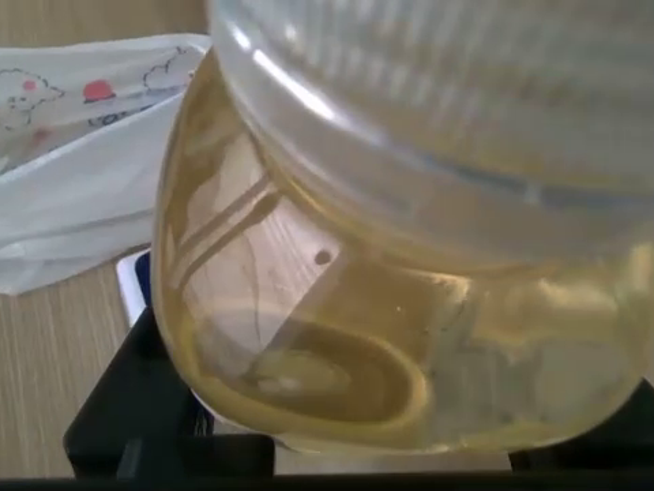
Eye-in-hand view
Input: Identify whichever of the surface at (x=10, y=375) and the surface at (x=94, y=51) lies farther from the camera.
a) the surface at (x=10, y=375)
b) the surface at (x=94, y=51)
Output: b)
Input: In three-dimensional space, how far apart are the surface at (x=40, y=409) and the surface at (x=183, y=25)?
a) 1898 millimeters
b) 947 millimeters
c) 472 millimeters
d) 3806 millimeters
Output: c)
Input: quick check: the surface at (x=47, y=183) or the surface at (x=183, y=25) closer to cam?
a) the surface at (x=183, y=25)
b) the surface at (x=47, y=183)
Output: b)
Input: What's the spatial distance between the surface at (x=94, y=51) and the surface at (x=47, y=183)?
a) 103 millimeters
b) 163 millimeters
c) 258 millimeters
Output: b)
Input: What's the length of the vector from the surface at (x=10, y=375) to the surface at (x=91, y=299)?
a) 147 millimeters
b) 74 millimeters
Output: b)
